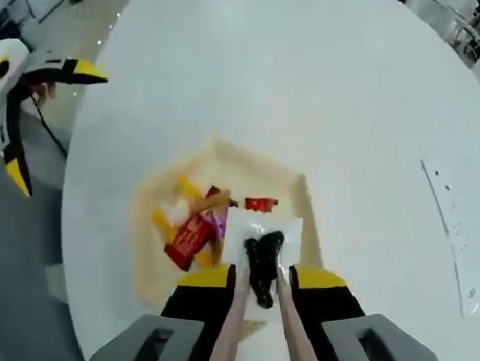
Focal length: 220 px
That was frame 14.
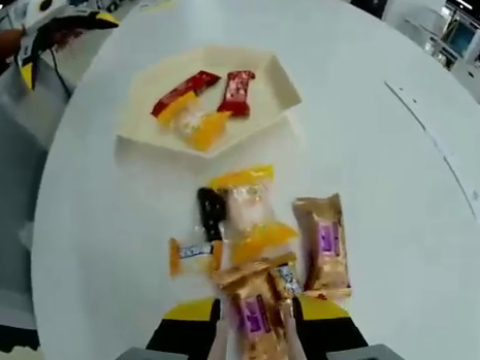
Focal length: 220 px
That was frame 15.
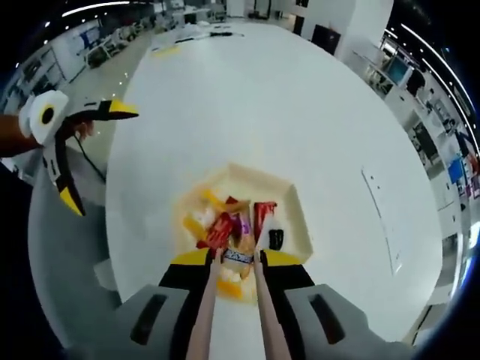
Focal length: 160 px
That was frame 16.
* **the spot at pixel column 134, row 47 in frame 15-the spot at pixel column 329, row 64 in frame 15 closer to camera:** The spot at pixel column 329, row 64 in frame 15.
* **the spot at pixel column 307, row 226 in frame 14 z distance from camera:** 225 mm.
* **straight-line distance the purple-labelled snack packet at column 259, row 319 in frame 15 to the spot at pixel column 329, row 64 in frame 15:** 395 mm.
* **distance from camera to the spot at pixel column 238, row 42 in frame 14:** 384 mm.
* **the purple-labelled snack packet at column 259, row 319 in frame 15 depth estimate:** 124 mm.
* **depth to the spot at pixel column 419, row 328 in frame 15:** 114 mm.
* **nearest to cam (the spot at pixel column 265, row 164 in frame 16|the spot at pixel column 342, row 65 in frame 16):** The spot at pixel column 265, row 164 in frame 16.
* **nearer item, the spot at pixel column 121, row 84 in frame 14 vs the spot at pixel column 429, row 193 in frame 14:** The spot at pixel column 429, row 193 in frame 14.
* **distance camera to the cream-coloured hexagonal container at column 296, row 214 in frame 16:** 234 mm.
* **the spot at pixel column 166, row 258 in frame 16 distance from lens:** 216 mm.
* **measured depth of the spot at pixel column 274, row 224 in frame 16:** 229 mm.
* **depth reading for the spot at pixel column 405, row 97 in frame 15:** 298 mm.
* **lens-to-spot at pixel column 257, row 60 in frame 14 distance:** 360 mm.
